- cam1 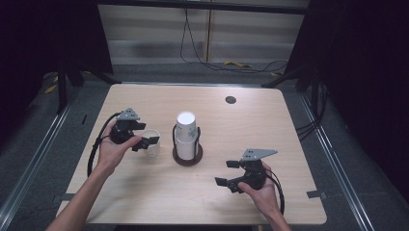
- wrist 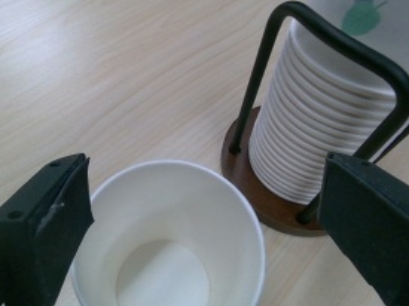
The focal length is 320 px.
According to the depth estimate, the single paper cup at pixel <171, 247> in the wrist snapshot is 199 millimetres from the camera.
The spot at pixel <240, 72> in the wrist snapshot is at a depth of 296 millimetres.
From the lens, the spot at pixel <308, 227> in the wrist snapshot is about 208 millimetres away.
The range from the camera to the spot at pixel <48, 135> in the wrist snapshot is 230 millimetres.
